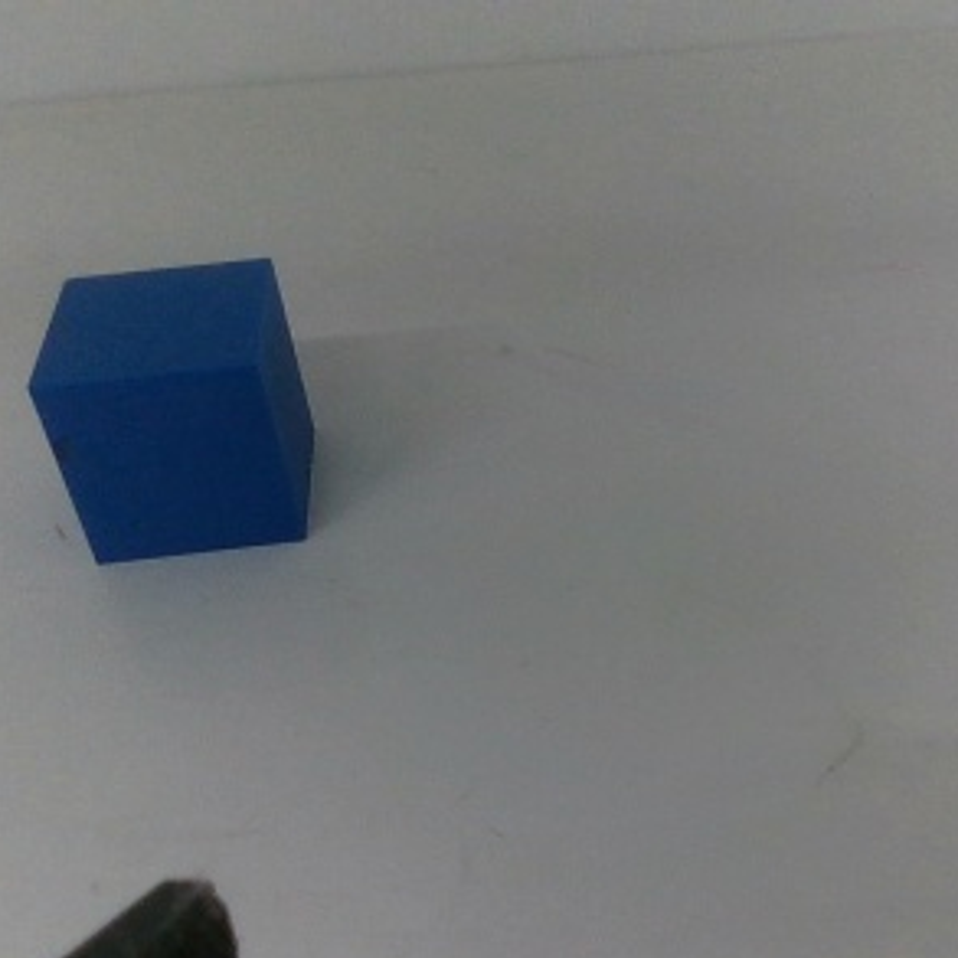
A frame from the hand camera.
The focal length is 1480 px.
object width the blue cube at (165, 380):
0.06 m.
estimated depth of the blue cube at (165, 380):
0.34 m.
